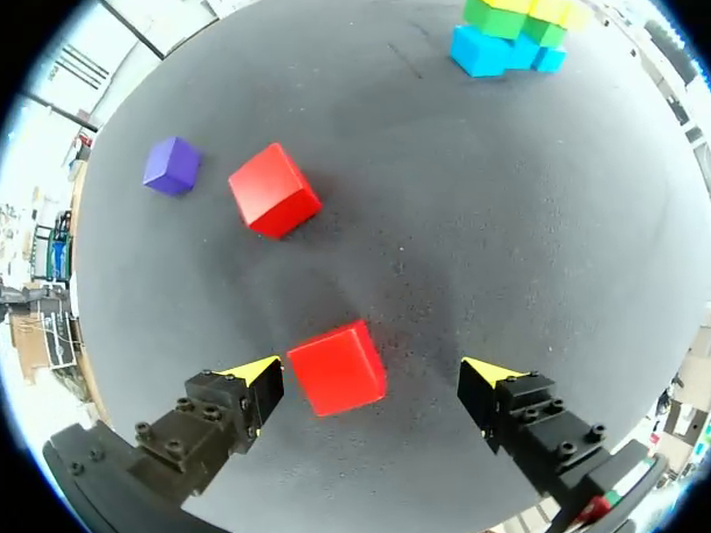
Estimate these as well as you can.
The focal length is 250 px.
what depth is the spot at [420, 449] at
Answer in centimeters.
Answer: 10.4 centimeters
From the camera's point of view, is the red cube at [338, 369] or the purple cube at [173, 164] farther away?
Answer: the purple cube
Depth-wise, the spot at [549, 307] or the spot at [215, 210]: which comes first?
Answer: the spot at [549, 307]
Which has the larger depth value, the spot at [301, 370] or the spot at [391, 99]?
Answer: the spot at [391, 99]
How far are the purple cube at [173, 164] and the spot at [420, 449] from each other, in centimeters?
Answer: 22.6 centimeters
the camera and the spot at [477, 211] less than 20 centimeters apart? Return a boolean.
Answer: true
